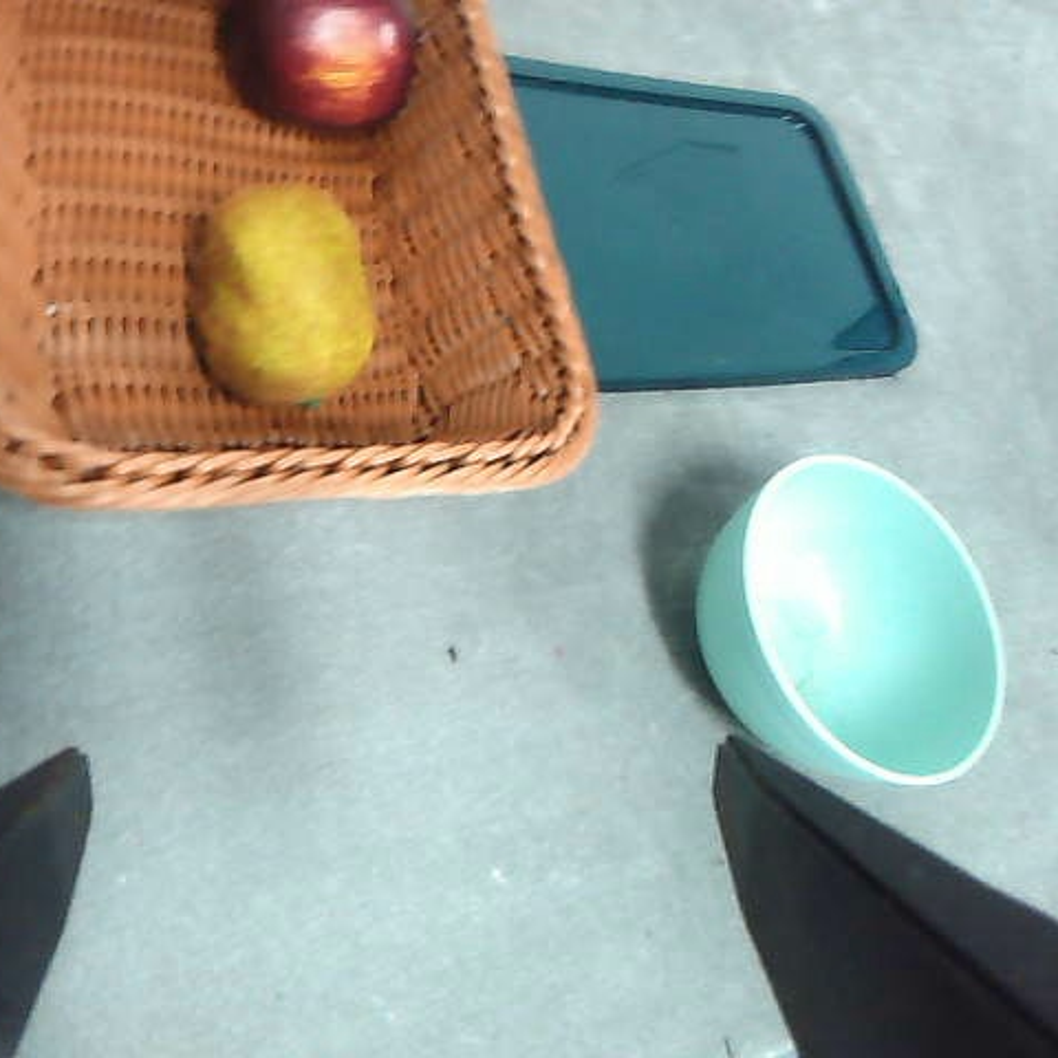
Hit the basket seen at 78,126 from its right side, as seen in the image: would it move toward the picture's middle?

no

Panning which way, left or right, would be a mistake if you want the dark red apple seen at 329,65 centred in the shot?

right

